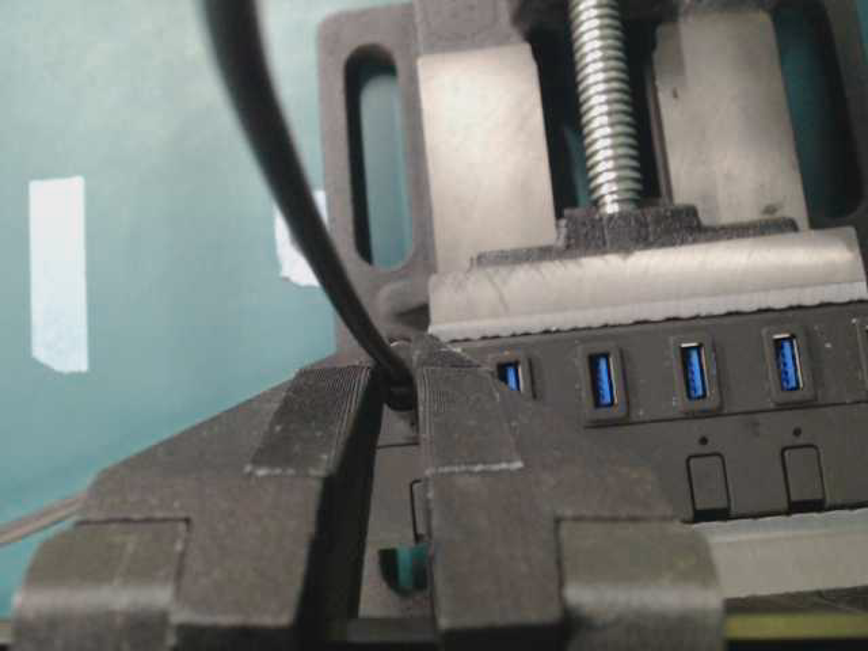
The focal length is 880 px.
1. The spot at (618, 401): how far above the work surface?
Roughly 5.6 centimetres
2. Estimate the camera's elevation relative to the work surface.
Roughly 25.6 centimetres
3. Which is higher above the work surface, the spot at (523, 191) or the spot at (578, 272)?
The spot at (578, 272)
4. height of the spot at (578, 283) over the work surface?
Roughly 5.3 centimetres
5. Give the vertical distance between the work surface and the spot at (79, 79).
Roughly 0.0 centimetres
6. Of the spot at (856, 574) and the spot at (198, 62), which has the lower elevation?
The spot at (198, 62)
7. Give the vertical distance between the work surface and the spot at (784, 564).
Roughly 5.4 centimetres
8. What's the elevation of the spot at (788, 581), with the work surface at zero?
Roughly 5.4 centimetres
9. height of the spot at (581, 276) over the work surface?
Roughly 5.3 centimetres
